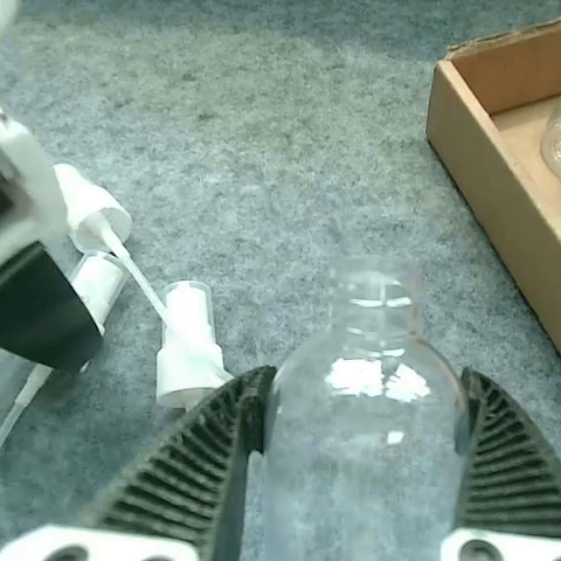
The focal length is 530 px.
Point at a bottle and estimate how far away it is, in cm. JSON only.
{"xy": [366, 423], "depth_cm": 10.6}
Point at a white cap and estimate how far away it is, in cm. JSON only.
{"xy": [85, 199], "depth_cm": 20.1}
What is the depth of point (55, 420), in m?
0.183
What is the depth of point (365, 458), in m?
0.105
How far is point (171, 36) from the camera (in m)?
0.272
